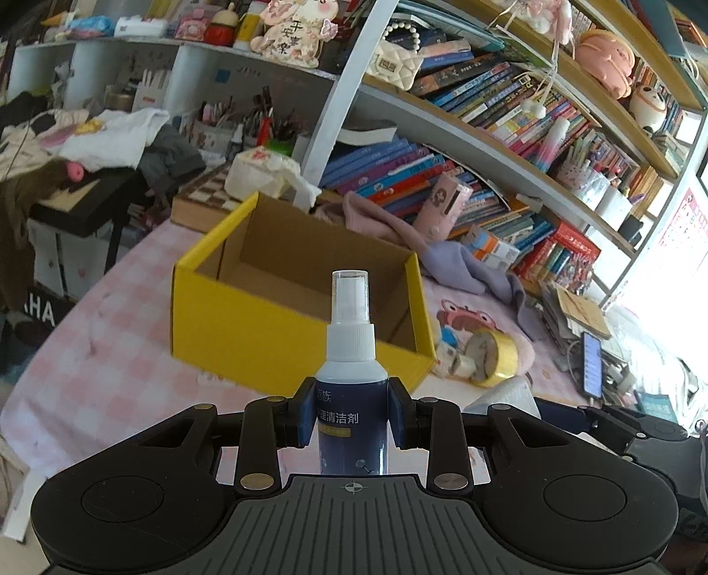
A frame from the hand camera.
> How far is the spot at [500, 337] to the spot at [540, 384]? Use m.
Estimated: 0.209m.
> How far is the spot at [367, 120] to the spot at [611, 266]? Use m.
Estimated: 0.920m.
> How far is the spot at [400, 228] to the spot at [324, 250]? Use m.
Estimated: 0.261m.
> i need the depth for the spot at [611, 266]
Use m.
About 0.872m from the camera.
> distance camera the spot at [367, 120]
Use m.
Maybe 0.778m.
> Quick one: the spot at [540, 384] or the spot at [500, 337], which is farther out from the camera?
the spot at [540, 384]
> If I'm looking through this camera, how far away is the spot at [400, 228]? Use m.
Estimated at 0.652m.
